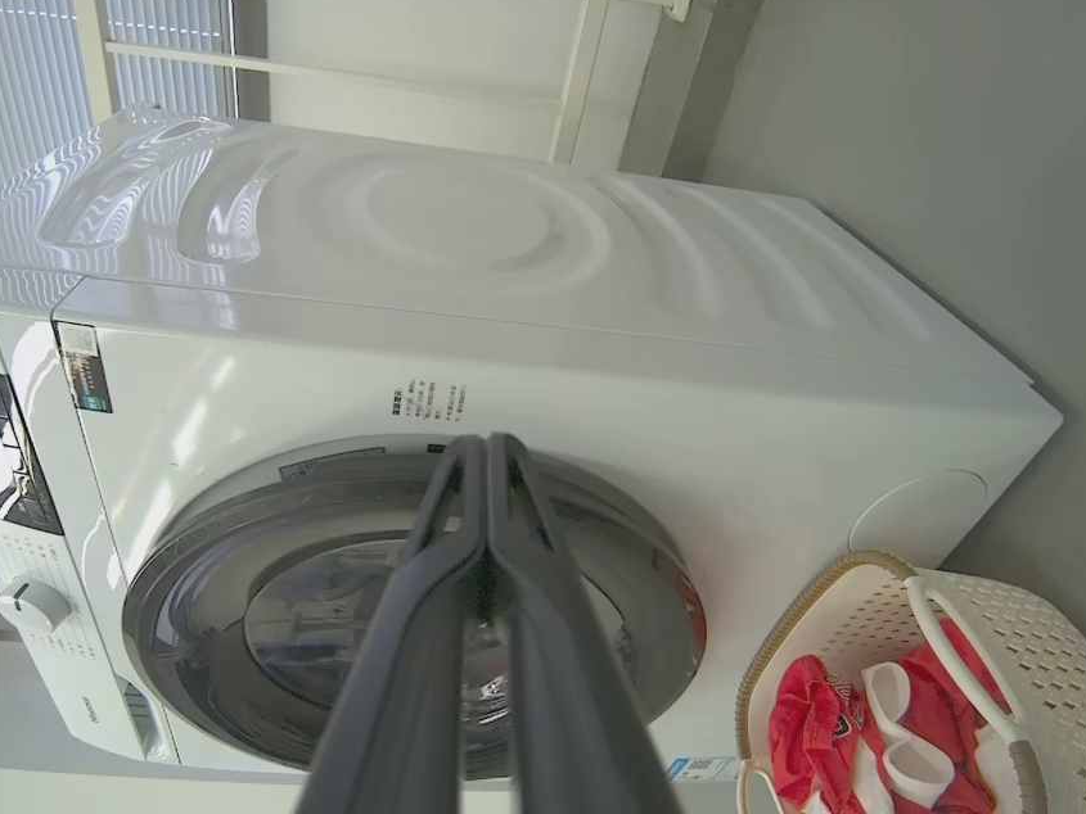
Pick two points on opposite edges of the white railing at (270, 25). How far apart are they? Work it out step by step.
Actual size: about 92.3 cm
Edge pixels: (77, 25), (603, 25)
Apparent size = 603 - 77 = 526 px
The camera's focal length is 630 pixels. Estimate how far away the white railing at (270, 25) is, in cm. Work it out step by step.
Distance = focal length * actual size / apparent size = 630 * 92.3 / 526 = 110.5 cm
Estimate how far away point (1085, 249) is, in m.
0.467
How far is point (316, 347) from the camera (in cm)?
41.1
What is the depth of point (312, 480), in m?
0.434
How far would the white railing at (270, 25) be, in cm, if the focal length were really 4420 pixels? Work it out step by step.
Distance = focal length * actual size / apparent size = 4420 * 92.3 / 526 = 775.6 cm
